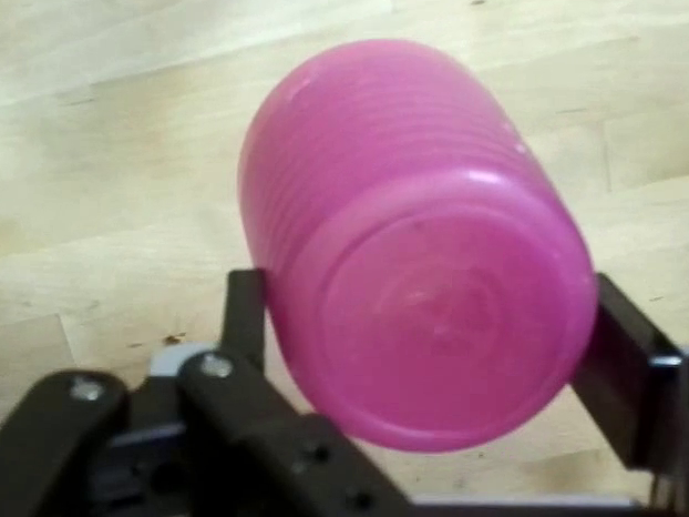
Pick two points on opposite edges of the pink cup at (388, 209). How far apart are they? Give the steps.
Actual size ≈ 9.1 cm
Edges: (313, 58), (501, 436)
Size in the image = √((501 − 313)² + (436 − 58)²) = 422 px
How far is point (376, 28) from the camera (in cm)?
24.6
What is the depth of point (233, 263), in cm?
27.0
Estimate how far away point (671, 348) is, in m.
0.13
